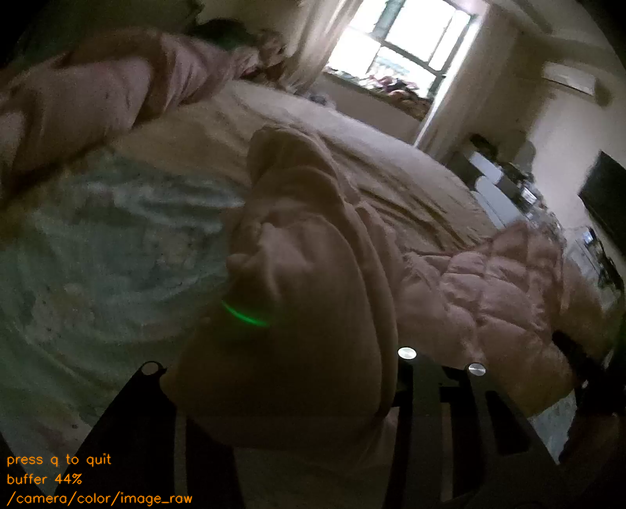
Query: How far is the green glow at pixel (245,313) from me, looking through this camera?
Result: 2.5 inches
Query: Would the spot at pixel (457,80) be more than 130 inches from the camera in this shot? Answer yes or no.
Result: no
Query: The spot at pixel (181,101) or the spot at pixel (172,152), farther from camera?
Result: the spot at pixel (181,101)
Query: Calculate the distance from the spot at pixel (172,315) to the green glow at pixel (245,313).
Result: 7.9 inches
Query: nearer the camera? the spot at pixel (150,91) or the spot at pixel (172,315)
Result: the spot at pixel (172,315)
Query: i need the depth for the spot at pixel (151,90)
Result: 17.6 inches
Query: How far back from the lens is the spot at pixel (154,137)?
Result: 18.3 inches
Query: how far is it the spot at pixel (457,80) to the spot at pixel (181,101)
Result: 103.0 inches
